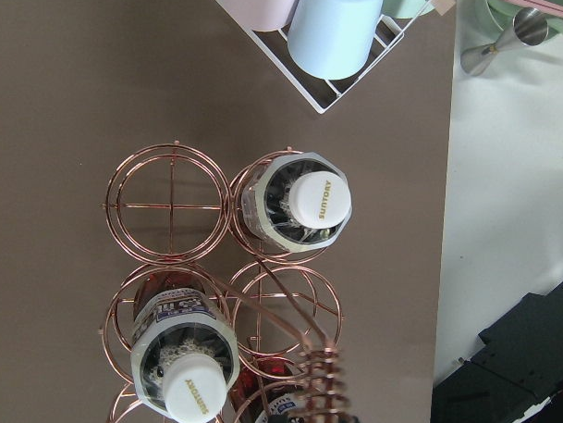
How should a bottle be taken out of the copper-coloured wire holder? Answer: Grip firmly and lift it out slowly
quick q: the cup rack at <320, 108> farther from cam than the surface at <181, 416>? Format: JSON Answer: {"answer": true}
What's the camera's distance to the surface at <536, 109> in cm? Format: JSON Answer: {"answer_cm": 63.3}
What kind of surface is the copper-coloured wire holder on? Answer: A plain brown surface
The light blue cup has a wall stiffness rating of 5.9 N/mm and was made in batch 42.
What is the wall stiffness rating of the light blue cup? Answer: The light blue cup's wall stiffness rating is 5.9 N/mm.
Let me know the depth of the surface at <55, 349>. (Unit: cm) Format: JSON Answer: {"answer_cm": 42.4}
Estimate, in the real 3D scene, the distance from the surface at <55, 349> to the cup rack at <320, 108>. (Unit: cm) Format: JSON Answer: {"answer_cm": 36.5}
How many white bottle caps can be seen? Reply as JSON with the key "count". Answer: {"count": 2}
